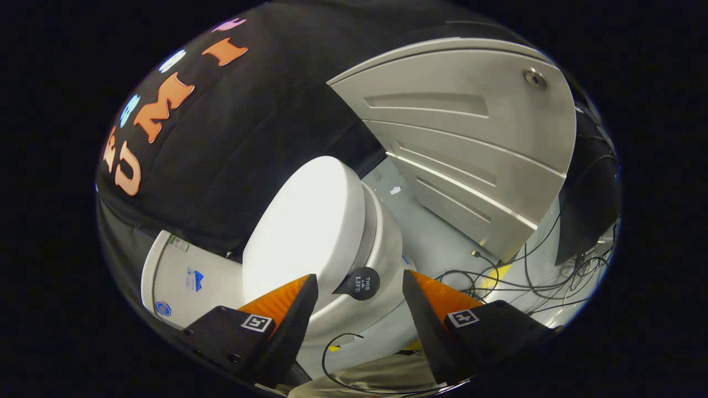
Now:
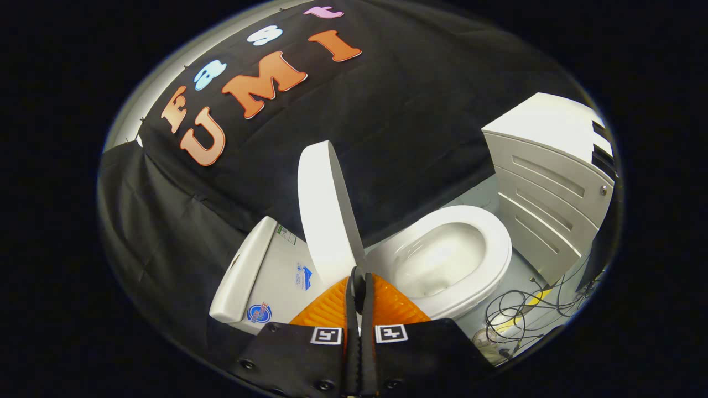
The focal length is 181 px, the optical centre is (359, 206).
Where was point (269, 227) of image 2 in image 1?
[162, 240]
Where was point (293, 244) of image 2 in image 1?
[185, 251]
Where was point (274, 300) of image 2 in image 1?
[170, 299]
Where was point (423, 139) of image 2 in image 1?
[313, 116]
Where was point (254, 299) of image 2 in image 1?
[156, 297]
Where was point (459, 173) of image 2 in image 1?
[368, 145]
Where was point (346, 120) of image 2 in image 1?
[229, 118]
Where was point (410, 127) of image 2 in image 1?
[295, 107]
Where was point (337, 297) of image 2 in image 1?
on the gripper
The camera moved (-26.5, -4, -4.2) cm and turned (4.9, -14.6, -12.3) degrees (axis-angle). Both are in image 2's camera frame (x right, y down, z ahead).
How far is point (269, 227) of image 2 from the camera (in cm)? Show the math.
Same point in image 1: (162, 240)
Lens distortion: too large to triangulate
Depth ~ 43.9 cm
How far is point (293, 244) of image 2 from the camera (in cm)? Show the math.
Same point in image 1: (185, 251)
Lens distortion: too large to triangulate
Depth ~ 48.8 cm
